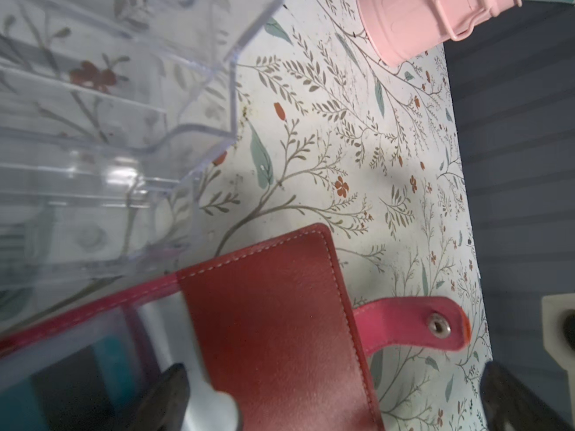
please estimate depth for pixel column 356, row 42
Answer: 24.3cm.
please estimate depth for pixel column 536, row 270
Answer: 41.0cm.
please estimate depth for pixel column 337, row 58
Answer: 21.9cm.
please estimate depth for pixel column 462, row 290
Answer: 35.7cm.
